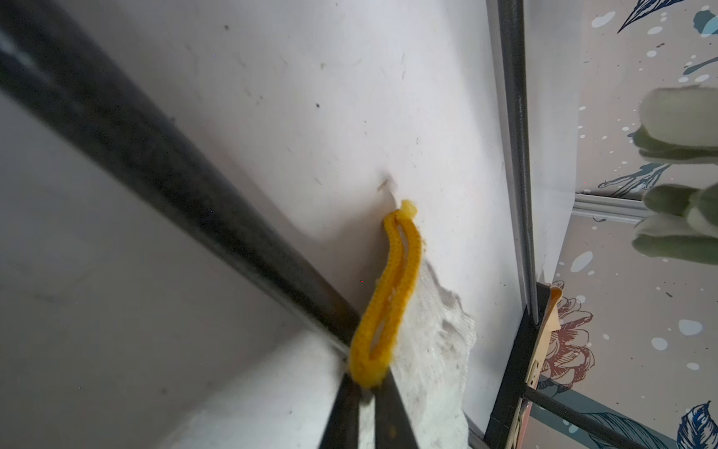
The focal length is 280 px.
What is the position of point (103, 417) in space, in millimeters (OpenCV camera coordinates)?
(-58, 41, 66)

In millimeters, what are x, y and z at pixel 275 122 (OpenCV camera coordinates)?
(-23, -27, 78)

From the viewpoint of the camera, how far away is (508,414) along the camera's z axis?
39.2 cm

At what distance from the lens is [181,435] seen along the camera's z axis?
0.080 m

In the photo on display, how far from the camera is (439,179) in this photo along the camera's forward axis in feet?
0.503

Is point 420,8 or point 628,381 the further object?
point 628,381

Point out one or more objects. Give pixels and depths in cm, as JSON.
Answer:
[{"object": "yellow cuff", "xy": [387, 300], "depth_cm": 9.4}]

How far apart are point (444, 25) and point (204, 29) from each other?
0.110 m

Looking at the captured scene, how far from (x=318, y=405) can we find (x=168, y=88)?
0.117 m

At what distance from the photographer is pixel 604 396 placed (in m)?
0.581

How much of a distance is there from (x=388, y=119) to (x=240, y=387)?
10.3cm

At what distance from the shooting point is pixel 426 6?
11.5cm

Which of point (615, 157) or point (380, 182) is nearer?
point (380, 182)

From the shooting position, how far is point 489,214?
228 millimetres

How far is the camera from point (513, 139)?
213mm

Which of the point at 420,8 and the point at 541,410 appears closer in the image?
the point at 420,8

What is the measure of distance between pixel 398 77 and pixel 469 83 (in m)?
0.070

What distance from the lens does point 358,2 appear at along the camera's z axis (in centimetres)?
9.0
